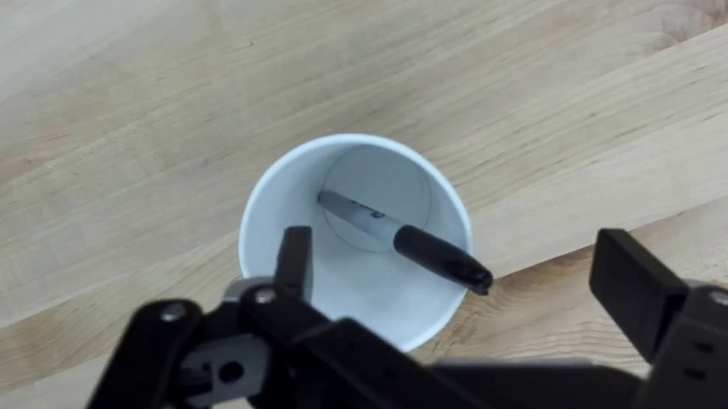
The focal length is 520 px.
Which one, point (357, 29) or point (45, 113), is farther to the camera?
point (45, 113)

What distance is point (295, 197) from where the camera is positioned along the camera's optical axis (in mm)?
246

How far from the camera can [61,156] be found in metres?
0.317

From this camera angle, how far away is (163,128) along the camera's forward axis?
30.6 cm

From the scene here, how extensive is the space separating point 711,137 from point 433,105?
14.4cm

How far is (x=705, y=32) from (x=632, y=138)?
0.201 feet

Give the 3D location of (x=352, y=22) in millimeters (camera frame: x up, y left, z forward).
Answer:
(99, 6, 281)

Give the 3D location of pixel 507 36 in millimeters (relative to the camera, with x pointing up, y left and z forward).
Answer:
(88, -75, 273)

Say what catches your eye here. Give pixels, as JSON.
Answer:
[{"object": "marker", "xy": [397, 231]}]

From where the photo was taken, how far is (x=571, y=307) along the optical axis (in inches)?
11.87

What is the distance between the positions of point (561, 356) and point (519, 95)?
6.07 inches

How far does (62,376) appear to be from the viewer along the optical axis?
35.3 cm

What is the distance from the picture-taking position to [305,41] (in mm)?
286

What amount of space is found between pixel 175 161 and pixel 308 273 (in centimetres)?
20.4

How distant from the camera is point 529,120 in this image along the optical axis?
282 millimetres

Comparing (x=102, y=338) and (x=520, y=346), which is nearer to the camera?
(x=520, y=346)

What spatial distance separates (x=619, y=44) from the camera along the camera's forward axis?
10.56 inches
